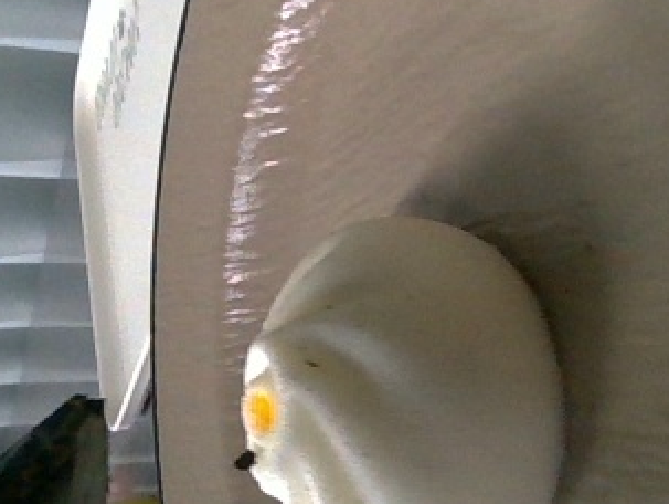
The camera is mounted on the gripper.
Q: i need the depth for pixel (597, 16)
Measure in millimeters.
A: The distance between the lens and pixel (597, 16) is 112 millimeters.
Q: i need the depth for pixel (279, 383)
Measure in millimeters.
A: The distance between the lens and pixel (279, 383) is 124 millimeters.
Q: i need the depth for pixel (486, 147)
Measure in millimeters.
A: The distance between the lens and pixel (486, 147) is 142 millimeters.
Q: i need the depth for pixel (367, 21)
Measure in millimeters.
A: The distance between the lens and pixel (367, 21) is 171 millimeters.
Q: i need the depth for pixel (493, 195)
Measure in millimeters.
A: The distance between the lens and pixel (493, 195) is 141 millimeters.
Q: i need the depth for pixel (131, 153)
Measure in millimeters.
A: The distance between the lens and pixel (131, 153) is 503 millimeters.
